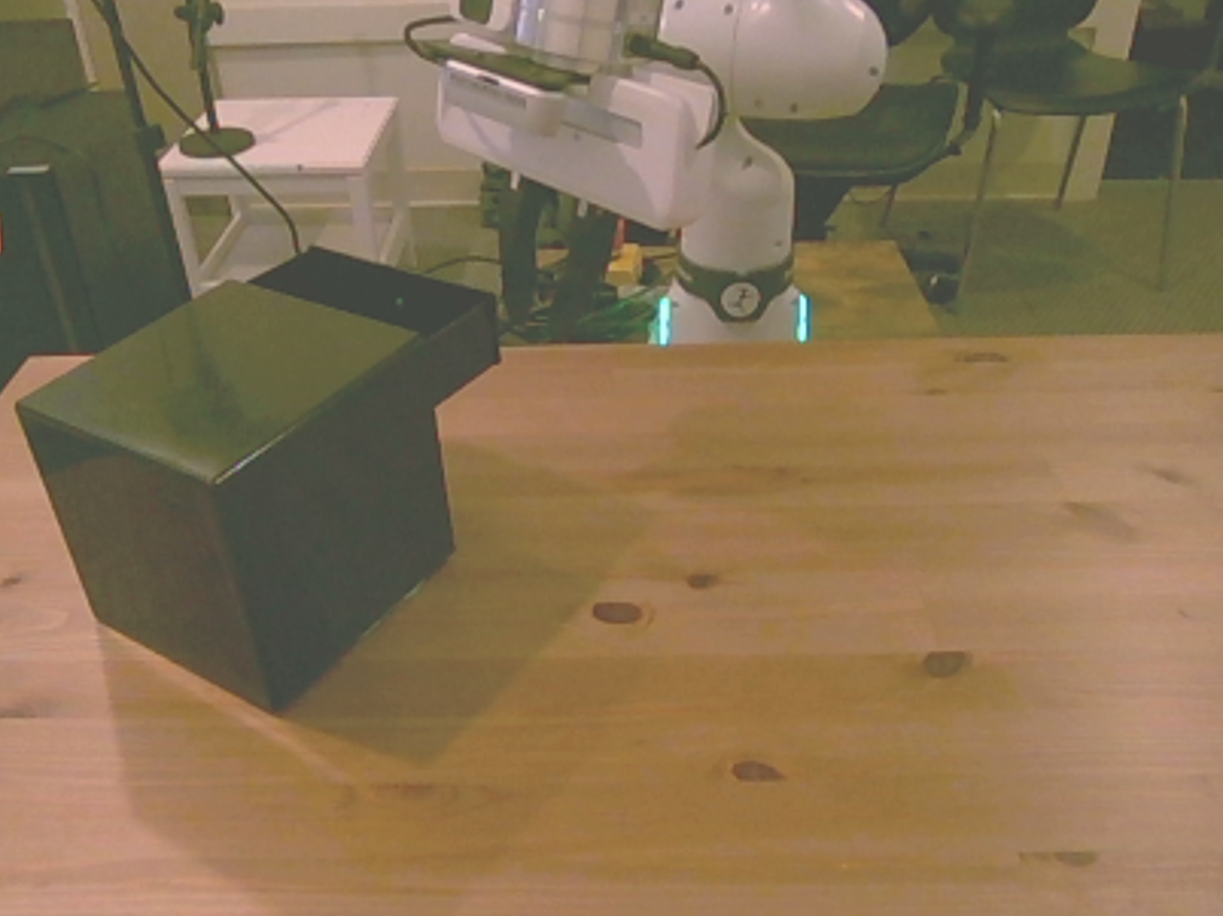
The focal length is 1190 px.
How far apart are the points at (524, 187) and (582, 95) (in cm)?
7.8
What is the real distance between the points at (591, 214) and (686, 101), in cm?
9.2
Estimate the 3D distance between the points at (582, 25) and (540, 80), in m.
0.045
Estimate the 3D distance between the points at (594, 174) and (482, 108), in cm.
10.1
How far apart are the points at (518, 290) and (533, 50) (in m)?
0.160
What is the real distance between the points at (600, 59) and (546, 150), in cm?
7.1
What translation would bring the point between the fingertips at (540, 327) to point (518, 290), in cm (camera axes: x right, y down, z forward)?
-1.4, -2.3, -0.2
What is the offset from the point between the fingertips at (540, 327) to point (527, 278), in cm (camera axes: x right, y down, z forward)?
-0.8, -3.1, -0.1
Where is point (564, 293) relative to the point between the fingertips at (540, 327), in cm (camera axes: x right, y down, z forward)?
1.6, -1.7, -3.7
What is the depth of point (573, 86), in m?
0.669
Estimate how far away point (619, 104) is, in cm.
65.7
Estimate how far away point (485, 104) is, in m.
0.731
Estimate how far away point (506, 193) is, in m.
0.745
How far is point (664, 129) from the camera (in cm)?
63.8
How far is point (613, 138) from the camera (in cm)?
66.8
